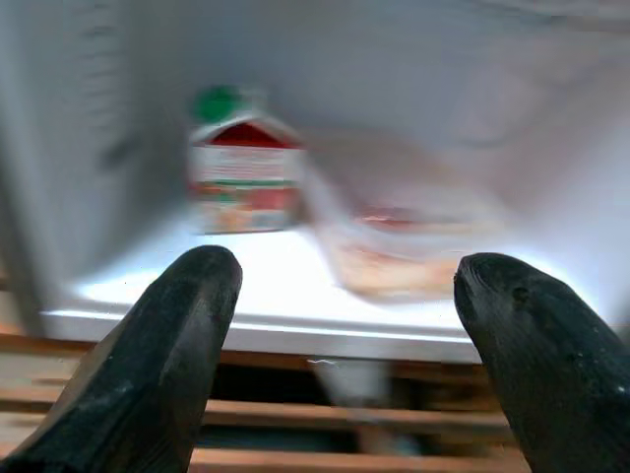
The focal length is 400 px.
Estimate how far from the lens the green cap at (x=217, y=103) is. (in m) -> ~0.281 metres.
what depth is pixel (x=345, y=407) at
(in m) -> ~0.249 metres.
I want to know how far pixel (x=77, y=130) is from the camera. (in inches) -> ~8.7 inches.
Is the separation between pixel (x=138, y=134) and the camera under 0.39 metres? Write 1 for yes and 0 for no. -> 1
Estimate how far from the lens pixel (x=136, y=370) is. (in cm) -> ~5.6 centimetres.
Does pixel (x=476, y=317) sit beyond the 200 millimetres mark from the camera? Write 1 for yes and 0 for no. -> 0
